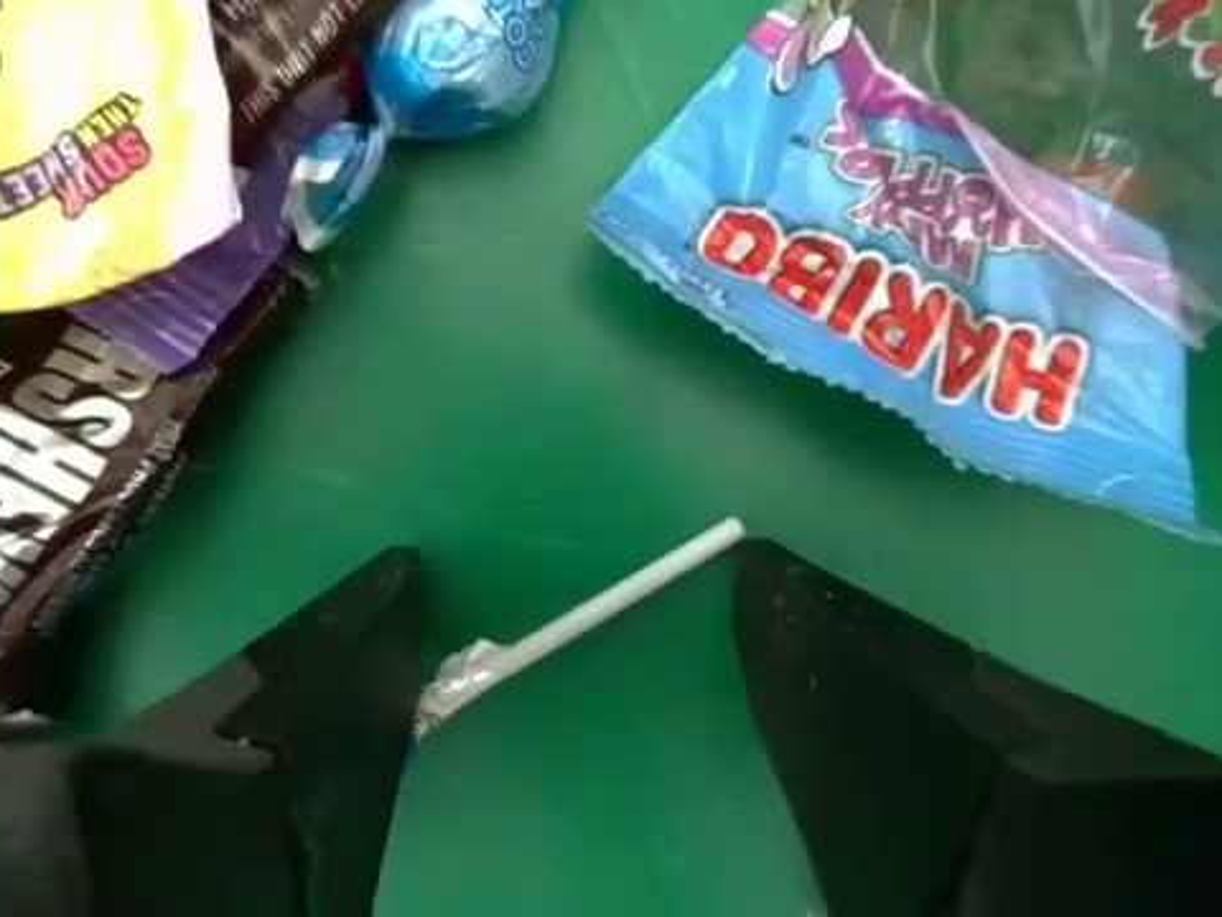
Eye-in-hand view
> The blue packet located at (815, 215) length? Tell me briefly.
That's around 6.8 cm.
